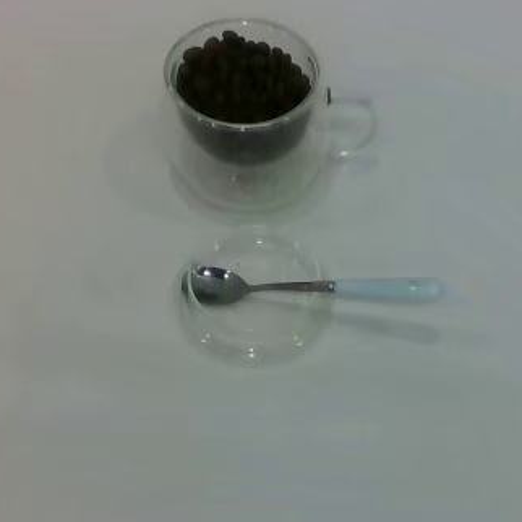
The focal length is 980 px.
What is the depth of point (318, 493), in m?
0.501
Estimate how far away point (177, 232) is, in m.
0.579
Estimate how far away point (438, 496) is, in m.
0.503
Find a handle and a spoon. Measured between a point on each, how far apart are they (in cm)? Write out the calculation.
Handle: pixel (402, 290), depth ~ 56.5 cm
Spoon: pixel (216, 284), depth ~ 55.3 cm
Difference in the image plane ~ 10.5 cm
Depth difference = 56.5 - 55.3 = 1.2 cm
Total distance = sqrt(difference in the image plane**2 + depth difference**2) = sqrt(10.5**2 + 1.2**2) = 10.6 cm
